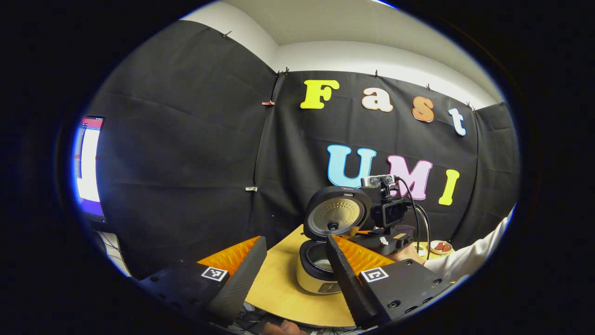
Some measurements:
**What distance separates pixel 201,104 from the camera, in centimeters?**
57.3 centimeters

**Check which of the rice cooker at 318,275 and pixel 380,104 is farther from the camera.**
pixel 380,104

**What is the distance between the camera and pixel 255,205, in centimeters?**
108.3 centimeters

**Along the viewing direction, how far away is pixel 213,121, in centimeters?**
67.9 centimeters

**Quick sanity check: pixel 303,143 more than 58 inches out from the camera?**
no

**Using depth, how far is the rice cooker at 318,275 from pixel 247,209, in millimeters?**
850 millimeters

